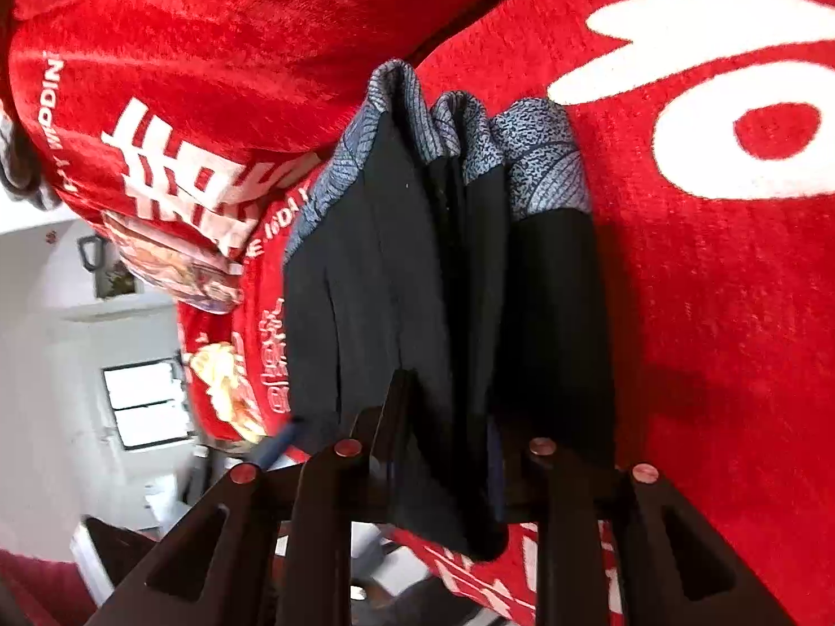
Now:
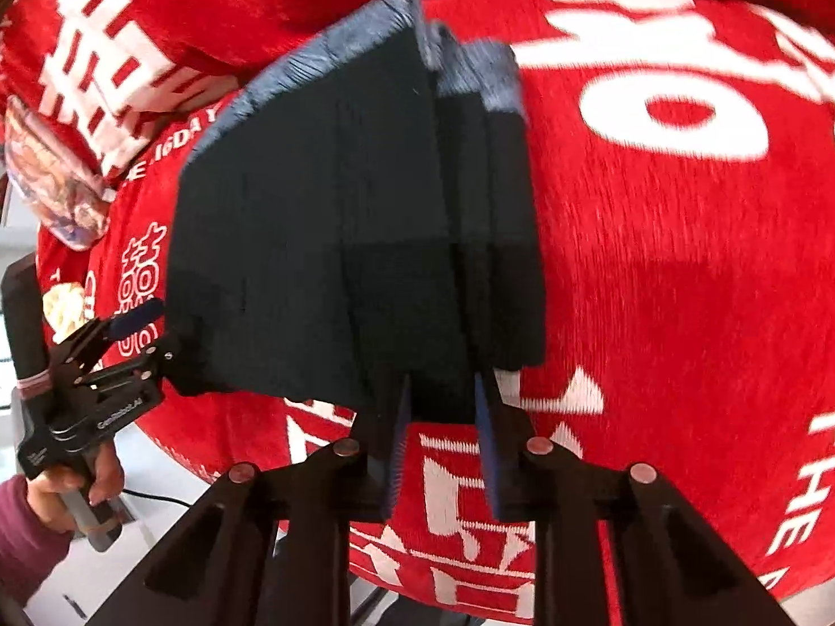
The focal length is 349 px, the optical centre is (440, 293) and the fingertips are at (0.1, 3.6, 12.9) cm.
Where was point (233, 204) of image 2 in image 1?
[324, 305]
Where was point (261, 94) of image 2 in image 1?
[320, 203]
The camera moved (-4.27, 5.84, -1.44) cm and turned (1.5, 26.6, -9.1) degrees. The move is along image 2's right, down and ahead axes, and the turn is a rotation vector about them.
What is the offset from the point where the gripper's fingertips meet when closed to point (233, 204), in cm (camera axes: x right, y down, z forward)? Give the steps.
In image 1: (324, 305)
Lens distortion: too large to triangulate
Depth by eye ≈ 17.9 cm
Right of the camera ≈ -12.5 cm
Down from the camera ≈ -5.4 cm
Offset = (right, down, depth) − fingertips = (-12.5, -5.4, 17.9) − (0.1, 3.6, 12.9) = (-12.6, -9.0, 5.0) cm
Would the fingertips close on that exact spot? no
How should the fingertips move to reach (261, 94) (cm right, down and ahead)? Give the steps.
In image 1: (320, 203)
Lens distortion: too large to triangulate
Depth by eye ≈ 16.3 cm
Right of the camera ≈ -10.7 cm
Down from the camera ≈ -11.9 cm
Offset = (right, down, depth) − fingertips = (-10.7, -11.9, 16.3) − (0.1, 3.6, 12.9) = (-10.8, -15.5, 3.4) cm
Would the fingertips close on that exact spot? no
